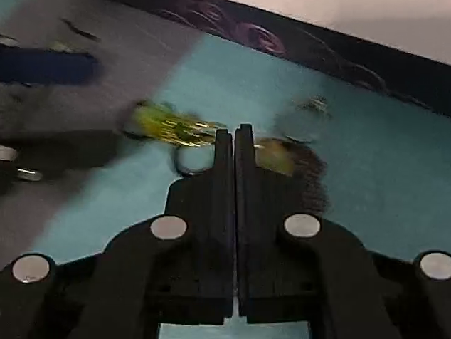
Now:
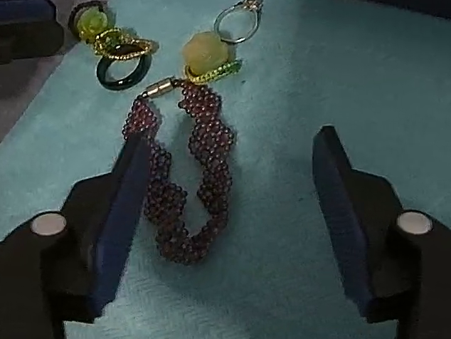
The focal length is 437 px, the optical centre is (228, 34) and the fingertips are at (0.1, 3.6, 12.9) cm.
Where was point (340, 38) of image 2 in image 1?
[403, 146]
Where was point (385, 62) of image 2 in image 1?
[443, 173]
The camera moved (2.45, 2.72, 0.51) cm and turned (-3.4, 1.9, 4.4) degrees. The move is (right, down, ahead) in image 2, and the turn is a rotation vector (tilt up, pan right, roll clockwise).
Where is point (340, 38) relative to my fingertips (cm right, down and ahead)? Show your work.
Same point in image 1: (403, 146)
Lens distortion: too large to triangulate
Depth by eye ≈ 15.3 cm
Right of the camera = (x - centre x) × depth / focal length = (340 - 228) × 15.3 / 437 = 3.9 cm
Down from the camera = (y - centre y) × depth / focal length = (38 - 34) × 15.3 / 437 = 0.1 cm
From the fingertips = (right, down, depth) - fingertips = (3.9, 0.1, 15.3) - (0.1, 3.6, 12.9) = (3.8, -3.5, 2.4) cm
Would closing now pinch that exact spot? no
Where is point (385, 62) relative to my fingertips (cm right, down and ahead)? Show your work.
Same point in image 1: (443, 173)
Lens distortion: too large to triangulate
Depth by eye ≈ 14.1 cm
Right of the camera ≈ 5.3 cm
Down from the camera ≈ 0.9 cm
From the fingertips = (right, down, depth) - fingertips = (5.3, 0.9, 14.1) - (0.1, 3.6, 12.9) = (5.2, -2.7, 1.2) cm
Would closing now pinch that exact spot? no
